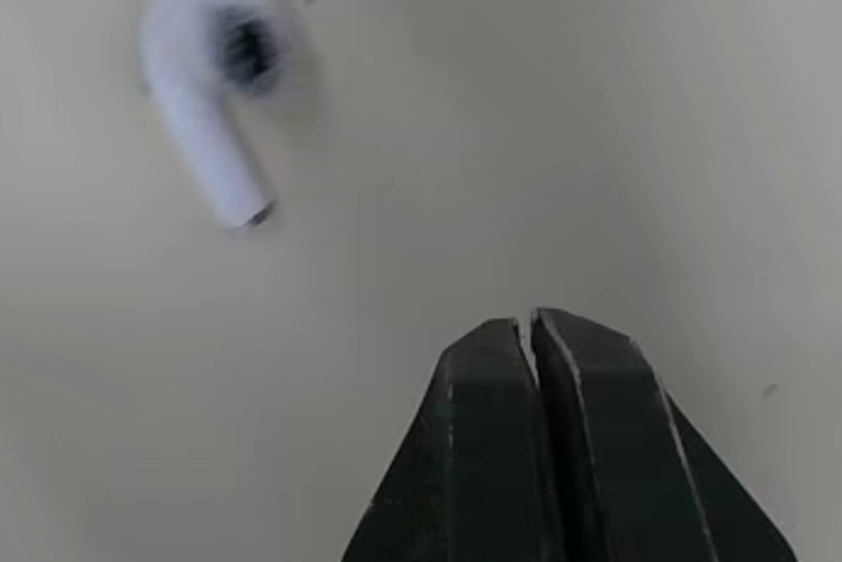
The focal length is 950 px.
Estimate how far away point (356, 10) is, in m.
0.112
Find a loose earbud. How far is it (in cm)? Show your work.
Location: (208, 83)
Edges: (163, 120), (300, 51)
Size in the image = sqrt((300 - 163)**2 + (120 - 51)**2) = 153 px
Actual size ~ 1.8 cm
Distance from the camera = focal length * actual size / size in the image = 950 * 1.8 / 153 = 11.2 cm
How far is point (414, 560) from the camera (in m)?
0.065
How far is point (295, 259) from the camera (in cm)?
11.9
